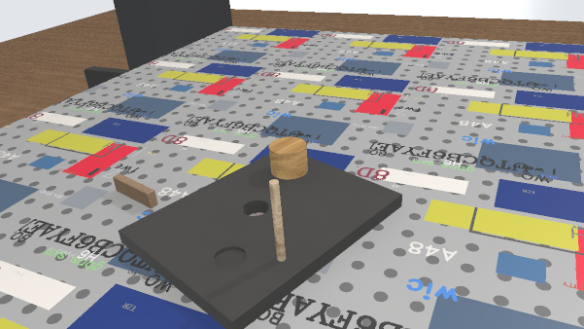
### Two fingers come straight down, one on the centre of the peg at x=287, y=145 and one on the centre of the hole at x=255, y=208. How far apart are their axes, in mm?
roughly 64 mm

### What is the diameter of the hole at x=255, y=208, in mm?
roughly 22 mm

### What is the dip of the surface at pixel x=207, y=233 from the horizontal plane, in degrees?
roughly 0 deg

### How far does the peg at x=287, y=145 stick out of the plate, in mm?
roughly 25 mm

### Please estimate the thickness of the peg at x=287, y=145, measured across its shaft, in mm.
roughly 33 mm

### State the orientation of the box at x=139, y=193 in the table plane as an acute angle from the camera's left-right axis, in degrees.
roughly 39 deg

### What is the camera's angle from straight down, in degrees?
roughly 61 deg

